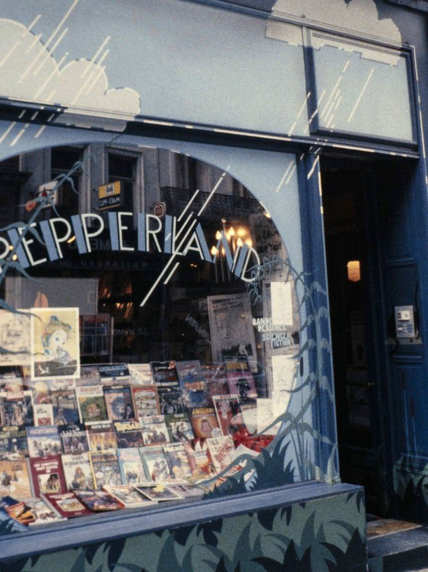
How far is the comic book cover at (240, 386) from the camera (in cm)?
516.8
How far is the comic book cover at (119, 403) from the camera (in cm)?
474.6
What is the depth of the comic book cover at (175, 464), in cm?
485.9
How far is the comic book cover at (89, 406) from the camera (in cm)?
462.5
